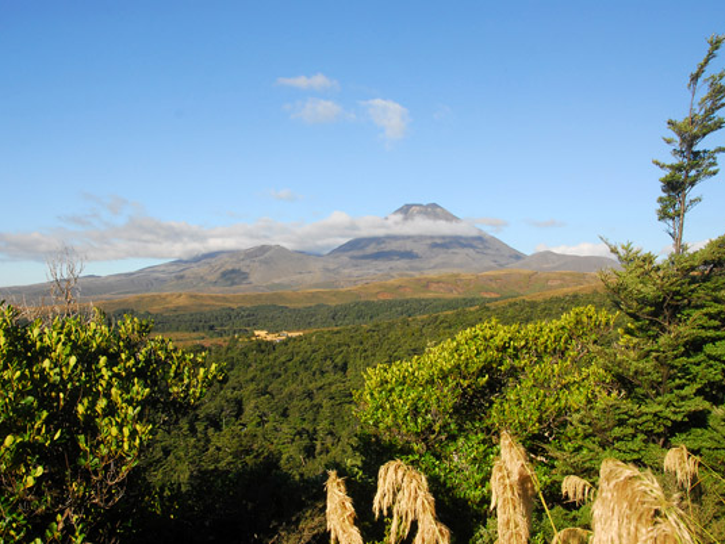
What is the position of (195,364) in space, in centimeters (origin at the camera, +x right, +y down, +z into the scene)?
(-536, 298, 1450)

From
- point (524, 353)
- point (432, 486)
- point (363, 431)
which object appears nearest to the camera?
point (432, 486)

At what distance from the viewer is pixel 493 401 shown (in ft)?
54.7

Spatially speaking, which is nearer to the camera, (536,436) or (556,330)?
(536,436)

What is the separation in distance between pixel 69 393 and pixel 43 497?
85.7 inches

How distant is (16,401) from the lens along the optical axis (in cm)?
730

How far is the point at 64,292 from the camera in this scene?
1946 cm

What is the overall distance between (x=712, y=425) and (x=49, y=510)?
18525 mm

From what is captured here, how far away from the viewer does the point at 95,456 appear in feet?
25.9

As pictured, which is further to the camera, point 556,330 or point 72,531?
point 556,330

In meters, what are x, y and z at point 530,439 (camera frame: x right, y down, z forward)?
(5.96, 5.92, 16.05)

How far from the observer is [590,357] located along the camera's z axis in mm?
22845

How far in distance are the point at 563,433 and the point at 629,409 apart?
2.37 meters

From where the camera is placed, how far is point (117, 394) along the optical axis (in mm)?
8439

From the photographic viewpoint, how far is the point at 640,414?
16058 millimetres

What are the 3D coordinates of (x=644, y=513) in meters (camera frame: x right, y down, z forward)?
(1.79, 1.54, 2.89)

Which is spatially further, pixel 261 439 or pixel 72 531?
pixel 261 439

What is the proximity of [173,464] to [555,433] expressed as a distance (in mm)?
29664

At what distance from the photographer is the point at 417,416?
1414cm

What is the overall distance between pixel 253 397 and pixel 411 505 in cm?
7370

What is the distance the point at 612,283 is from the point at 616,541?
18162 millimetres

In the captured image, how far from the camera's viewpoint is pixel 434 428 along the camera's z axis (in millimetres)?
13958

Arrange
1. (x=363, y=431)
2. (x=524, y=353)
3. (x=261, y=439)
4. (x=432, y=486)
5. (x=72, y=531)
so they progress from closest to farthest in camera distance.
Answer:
(x=72, y=531) → (x=432, y=486) → (x=363, y=431) → (x=524, y=353) → (x=261, y=439)
